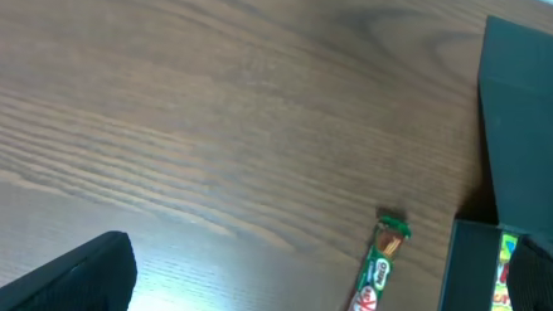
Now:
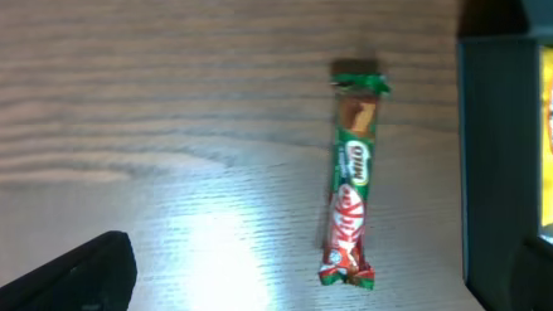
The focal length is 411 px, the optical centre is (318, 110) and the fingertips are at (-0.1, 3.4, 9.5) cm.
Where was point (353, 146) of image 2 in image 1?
[381, 262]
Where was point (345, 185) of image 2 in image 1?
[368, 287]
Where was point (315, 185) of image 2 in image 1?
[344, 284]
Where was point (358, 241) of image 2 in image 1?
out of view
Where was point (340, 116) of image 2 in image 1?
[377, 241]
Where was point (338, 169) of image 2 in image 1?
[365, 275]
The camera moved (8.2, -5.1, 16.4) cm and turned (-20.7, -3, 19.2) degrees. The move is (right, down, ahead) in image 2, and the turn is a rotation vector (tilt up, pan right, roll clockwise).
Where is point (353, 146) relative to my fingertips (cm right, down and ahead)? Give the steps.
Match in image 1: (381, 262)
Lens distortion: small
Corrected for the turn = (381, 262) rotated by (20.7, 3, -19.2) degrees = (420, 80)
Shift in x = 420 - 353 = 67 px
Pixels from centre = 420 - 318 = 102 px
Depth = (focal length * move right - pixels from centre * move ahead) / shift = (411 * 8.2 - 102 * 16.4) / 67 = (3370.2 - 1672.8) / 67 = 1697.4 / 67 = 25.3 cm
Right of the camera = (x - centre x) * depth / focal length = (353 - 318) * 25.3 / 411 = 2.2 cm
Down from the camera = (y - centre y) * depth / focal length = (146 - 110) * 25.3 / 411 = 2.2 cm
From the fingertips = (right, down, depth) - fingertips = (2.2, 2.2, 25.3) - (-0.1, 3.4, 9.5) = (2.3, -1.2, 15.8) cm
Would the fingertips close on that exact spot? no
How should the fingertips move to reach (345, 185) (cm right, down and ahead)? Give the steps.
Match in image 1: (368, 287)
Lens distortion: small
Corrected for the turn = (368, 287) rotated by (20.7, 3, -19.2) degrees = (414, 105)
Shift in y = 105 - 185 = -80 px
Pixels from centre = 105 - 110 = -5 px
Depth = (focal length * move down - pixels from centre * move ahead) / shift = (411 * (-5.1) - (-5) * 16.4) / (-80) = (-2096.1 - (-82)) / (-80) = -2014.1 / (-80) = 25.2 cm
Right of the camera = (x - centre x) * depth / focal length = (345 - 318) * 25.2 / 411 = 1.7 cm
Down from the camera = (y - centre y) * depth / focal length = (185 - 110) * 25.2 / 411 = 4.6 cm
From the fingertips = (right, down, depth) - fingertips = (1.7, 4.6, 25.2) - (-0.1, 3.4, 9.5) = (1.8, 1.2, 15.7) cm
Would the fingertips close on that exact spot? no
